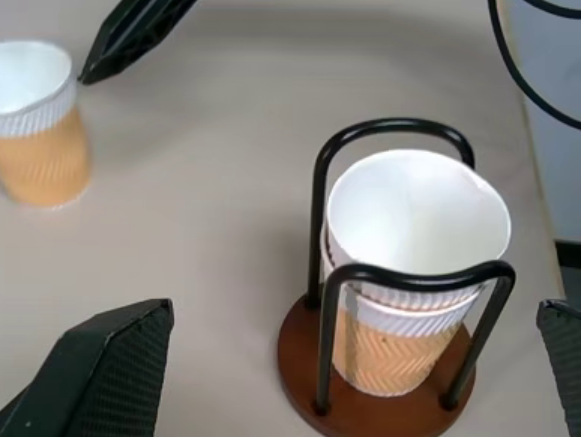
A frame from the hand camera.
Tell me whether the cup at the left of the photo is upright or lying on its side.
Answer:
Upright
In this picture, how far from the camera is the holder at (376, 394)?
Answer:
around 0.290 m
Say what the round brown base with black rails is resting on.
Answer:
A light-coloured tabletop
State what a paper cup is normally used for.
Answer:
It is normally used for holding a drink.
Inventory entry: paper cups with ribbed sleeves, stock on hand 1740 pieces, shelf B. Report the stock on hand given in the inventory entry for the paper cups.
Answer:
1740 pieces
